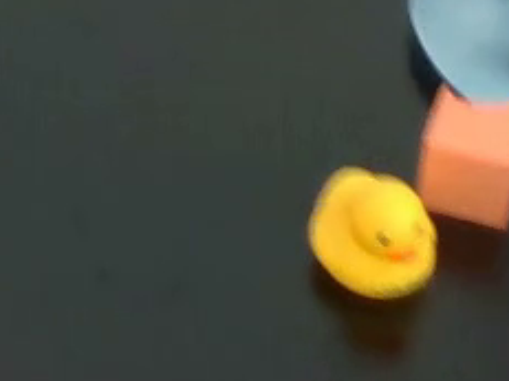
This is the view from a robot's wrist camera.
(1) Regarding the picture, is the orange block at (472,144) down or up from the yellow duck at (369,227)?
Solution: Up.
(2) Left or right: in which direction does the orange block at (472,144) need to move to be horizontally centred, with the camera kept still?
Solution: Left.
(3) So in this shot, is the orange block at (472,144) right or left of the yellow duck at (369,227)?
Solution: Right.
